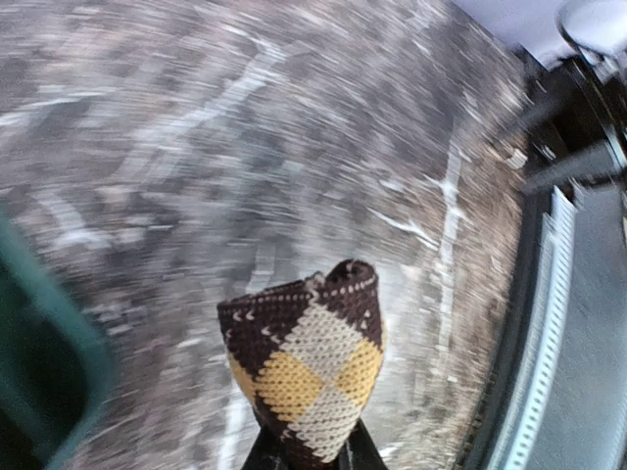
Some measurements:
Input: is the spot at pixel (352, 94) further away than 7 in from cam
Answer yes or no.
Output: Yes
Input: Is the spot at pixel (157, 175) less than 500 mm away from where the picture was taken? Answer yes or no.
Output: Yes
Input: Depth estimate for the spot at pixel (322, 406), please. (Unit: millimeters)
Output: 63 mm
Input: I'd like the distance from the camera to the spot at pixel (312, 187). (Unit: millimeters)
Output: 268 mm
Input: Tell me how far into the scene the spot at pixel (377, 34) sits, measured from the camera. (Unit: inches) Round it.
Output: 14 in
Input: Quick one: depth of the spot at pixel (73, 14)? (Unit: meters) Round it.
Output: 0.24 m
